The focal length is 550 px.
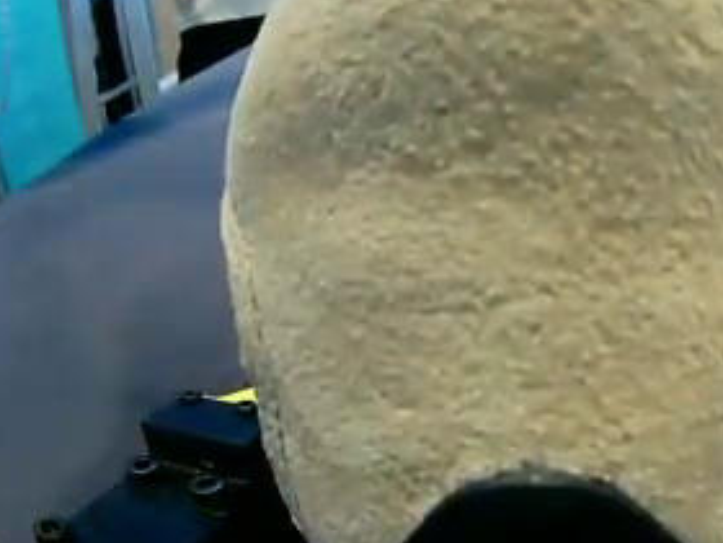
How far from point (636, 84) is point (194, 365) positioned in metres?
0.169

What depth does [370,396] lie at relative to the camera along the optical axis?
58 millimetres

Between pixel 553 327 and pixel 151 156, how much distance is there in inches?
15.06

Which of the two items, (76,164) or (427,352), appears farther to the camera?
(76,164)

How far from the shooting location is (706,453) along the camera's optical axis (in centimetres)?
4.8

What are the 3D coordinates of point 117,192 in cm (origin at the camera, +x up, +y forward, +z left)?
(4.2, 32.9, 16.3)

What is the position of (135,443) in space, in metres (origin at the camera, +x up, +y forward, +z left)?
(-0.054, 0.155, 0.074)

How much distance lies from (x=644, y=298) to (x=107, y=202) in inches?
13.14

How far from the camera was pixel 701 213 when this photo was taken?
4.5 centimetres

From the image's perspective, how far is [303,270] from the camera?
6.0 cm

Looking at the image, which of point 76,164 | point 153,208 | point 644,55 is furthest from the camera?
point 76,164

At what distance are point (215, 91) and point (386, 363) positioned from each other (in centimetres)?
52.0

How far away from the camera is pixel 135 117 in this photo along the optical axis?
494 mm

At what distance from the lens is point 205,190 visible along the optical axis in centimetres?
30.8

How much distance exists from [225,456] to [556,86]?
0.071m

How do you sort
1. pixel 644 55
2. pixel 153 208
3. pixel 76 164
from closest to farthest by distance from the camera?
pixel 644 55 < pixel 153 208 < pixel 76 164

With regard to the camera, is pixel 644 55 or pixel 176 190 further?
pixel 176 190

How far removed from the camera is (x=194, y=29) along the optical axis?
3.417 ft

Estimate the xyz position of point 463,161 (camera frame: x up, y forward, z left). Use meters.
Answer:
(0.011, 0.051, -0.010)

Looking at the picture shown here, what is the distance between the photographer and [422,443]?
5.6 cm

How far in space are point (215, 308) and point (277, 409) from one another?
147mm

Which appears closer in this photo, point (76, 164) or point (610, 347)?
point (610, 347)

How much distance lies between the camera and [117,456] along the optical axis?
0.497 ft
